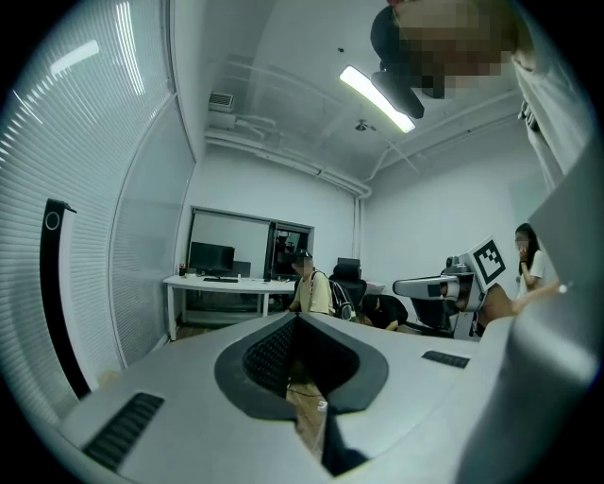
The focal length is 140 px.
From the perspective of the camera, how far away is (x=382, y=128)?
196.5 centimetres

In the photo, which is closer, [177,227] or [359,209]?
[177,227]

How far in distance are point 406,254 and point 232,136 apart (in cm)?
360.2

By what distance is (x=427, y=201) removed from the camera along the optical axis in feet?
6.629

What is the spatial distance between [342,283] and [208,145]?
293.6 centimetres

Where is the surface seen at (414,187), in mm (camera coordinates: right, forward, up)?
(2247, 2259, 1071)

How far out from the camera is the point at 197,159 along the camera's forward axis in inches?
65.64

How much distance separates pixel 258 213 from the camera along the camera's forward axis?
2.300 metres

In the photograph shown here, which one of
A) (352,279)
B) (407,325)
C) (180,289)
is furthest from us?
(407,325)

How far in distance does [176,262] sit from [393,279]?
3640 millimetres

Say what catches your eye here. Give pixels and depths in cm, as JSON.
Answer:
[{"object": "desk", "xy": [222, 283], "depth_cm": 160.0}]

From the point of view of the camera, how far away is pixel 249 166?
226.0 centimetres

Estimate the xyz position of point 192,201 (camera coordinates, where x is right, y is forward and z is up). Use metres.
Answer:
(-1.640, 1.839, 0.617)

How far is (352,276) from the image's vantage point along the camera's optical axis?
56.91 inches

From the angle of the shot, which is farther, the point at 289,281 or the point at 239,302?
the point at 239,302

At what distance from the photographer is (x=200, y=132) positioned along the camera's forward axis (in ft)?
4.762

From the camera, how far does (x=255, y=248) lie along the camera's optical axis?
7.791 ft

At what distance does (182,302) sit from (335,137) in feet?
12.703
